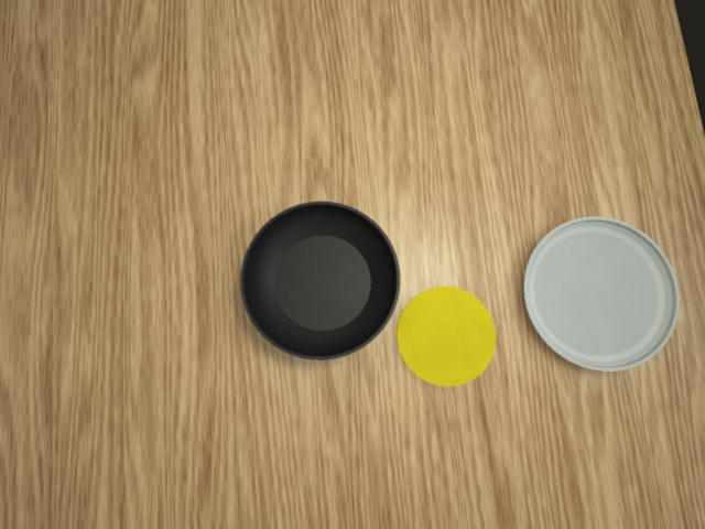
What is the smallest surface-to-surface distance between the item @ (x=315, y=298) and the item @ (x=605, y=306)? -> 120 millimeters
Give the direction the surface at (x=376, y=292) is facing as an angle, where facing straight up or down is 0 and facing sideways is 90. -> 37°
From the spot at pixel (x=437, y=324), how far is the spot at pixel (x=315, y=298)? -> 118 millimeters
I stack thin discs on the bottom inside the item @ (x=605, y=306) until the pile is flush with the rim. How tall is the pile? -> 10 millimeters
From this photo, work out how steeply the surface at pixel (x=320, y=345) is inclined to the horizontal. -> 47°
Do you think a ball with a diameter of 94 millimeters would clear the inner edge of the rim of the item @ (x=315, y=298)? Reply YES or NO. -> YES
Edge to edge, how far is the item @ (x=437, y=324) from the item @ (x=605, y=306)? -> 32 millimeters
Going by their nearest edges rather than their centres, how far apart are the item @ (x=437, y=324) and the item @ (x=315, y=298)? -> 20 millimeters
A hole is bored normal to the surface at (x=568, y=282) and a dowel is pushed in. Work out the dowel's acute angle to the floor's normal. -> 0°
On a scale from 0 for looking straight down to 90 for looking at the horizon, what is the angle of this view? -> 9°
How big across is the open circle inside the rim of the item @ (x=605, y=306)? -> 138 millimeters
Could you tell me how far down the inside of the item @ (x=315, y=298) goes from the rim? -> 31 millimeters
